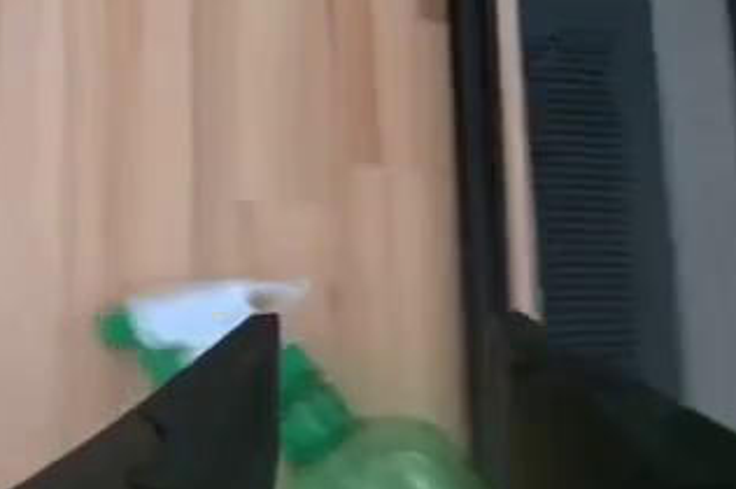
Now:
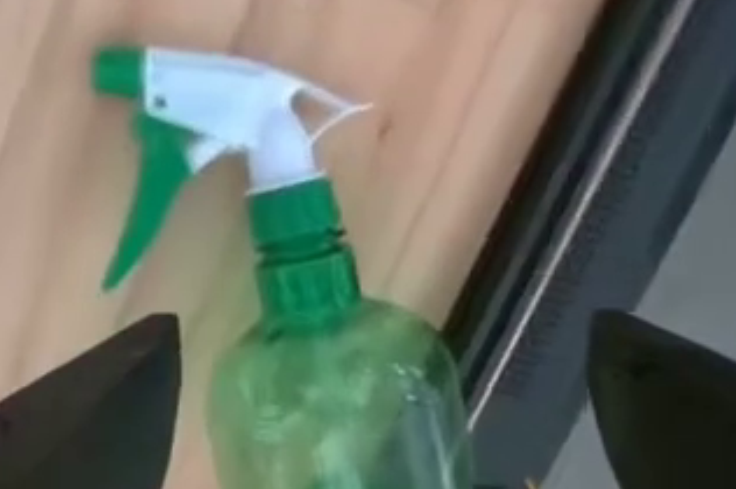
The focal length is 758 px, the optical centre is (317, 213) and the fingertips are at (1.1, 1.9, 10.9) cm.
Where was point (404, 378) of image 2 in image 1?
[405, 463]
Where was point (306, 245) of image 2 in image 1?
[293, 392]
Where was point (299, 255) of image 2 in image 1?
[291, 401]
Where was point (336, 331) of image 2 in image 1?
[341, 445]
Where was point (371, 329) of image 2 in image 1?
[364, 439]
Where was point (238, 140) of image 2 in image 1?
[216, 340]
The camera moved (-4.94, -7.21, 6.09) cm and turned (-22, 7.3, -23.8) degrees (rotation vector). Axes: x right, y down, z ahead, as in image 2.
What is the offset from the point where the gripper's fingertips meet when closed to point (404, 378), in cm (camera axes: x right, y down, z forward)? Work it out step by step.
Match in image 1: (405, 463)
Lens distortion: small
With the camera's turn undone = (405, 463) rotated by (22, -7.3, 23.8) degrees = (263, 165)
Parallax in y = 165 - 378 = -213 px
Pixels from centre = 165 - 213 = -48 px
Depth = (focal length · move down - pixels from centre · move ahead) / parallax = (758 · (-7.21) - (-48) · 6.09) / (-213) = (-5465.18 - (-292.32)) / (-213) = -5172.86 / (-213) = 24.3 cm
Right of the camera = (x - centre x) · depth / focal length = (404 - 317) · 24.3 / 758 = 2.8 cm
Down from the camera = (y - centre y) · depth / focal length = (378 - 213) · 24.3 / 758 = 5.3 cm
Offset = (right, down, depth) - fingertips = (2.8, 5.3, 24.3) - (1.1, 1.9, 10.9) = (1.7, 3.4, 13.4) cm
Between the fingers? no
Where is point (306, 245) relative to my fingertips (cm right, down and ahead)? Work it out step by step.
Match in image 1: (293, 392)
Lens distortion: small
With the camera's turn undone = (293, 392) rotated by (22, -7.3, 23.8) degrees = (187, 60)
Parallax in y = 60 - 245 = -185 px
Pixels from centre = 60 - 213 = -153 px
Depth = (focal length · move down - pixels from centre · move ahead) / parallax = (758 · (-7.21) - (-153) · 6.09) / (-185) = (-5465.18 - (-931.77)) / (-185) = -4533.41 / (-185) = 24.5 cm
Right of the camera = (x - centre x) · depth / focal length = (306 - 317) · 24.5 / 758 = -0.4 cm
Down from the camera = (y - centre y) · depth / focal length = (245 - 213) · 24.5 / 758 = 1.0 cm
Offset = (right, down, depth) - fingertips = (-0.4, 1.0, 24.5) - (1.1, 1.9, 10.9) = (-1.5, -0.9, 13.6) cm
Between the fingers? no
